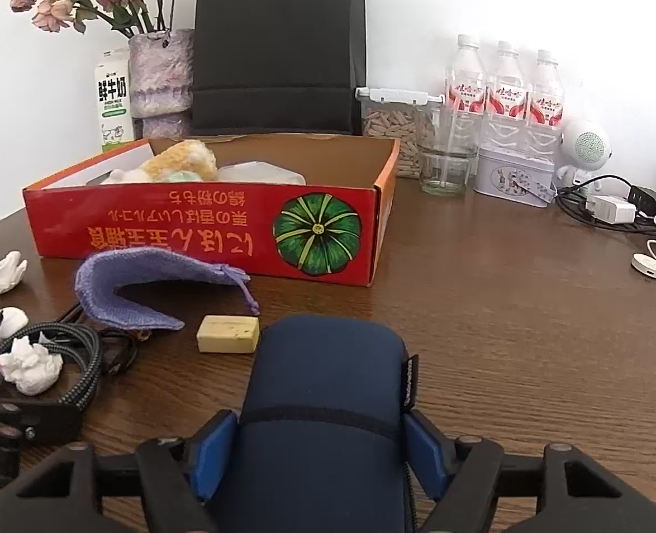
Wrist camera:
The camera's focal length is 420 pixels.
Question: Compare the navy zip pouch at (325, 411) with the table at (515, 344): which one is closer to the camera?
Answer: the navy zip pouch

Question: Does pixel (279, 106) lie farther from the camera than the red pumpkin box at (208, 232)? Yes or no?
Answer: yes

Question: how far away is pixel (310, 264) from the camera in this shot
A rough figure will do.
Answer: 29 centimeters

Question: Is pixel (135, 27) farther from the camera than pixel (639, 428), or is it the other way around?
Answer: pixel (135, 27)

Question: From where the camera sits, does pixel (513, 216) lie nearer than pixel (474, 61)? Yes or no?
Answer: yes

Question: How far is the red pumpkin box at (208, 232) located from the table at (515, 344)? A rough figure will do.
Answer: 22 centimeters

